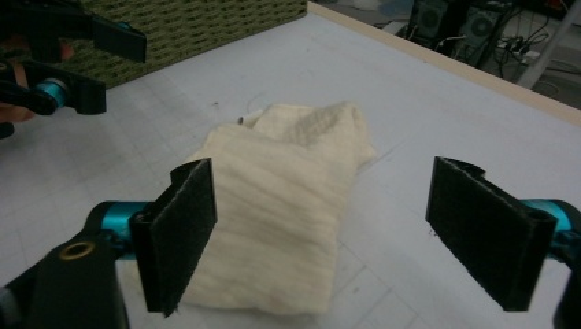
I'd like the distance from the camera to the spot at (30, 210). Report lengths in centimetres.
The spot at (30, 210) sits about 22.3 centimetres away.

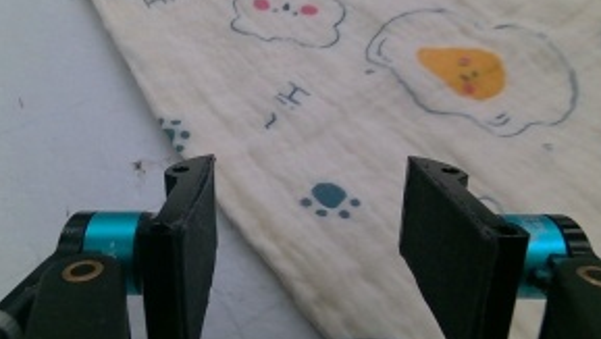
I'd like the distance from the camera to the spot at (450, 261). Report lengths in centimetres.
The spot at (450, 261) sits about 8.5 centimetres away.

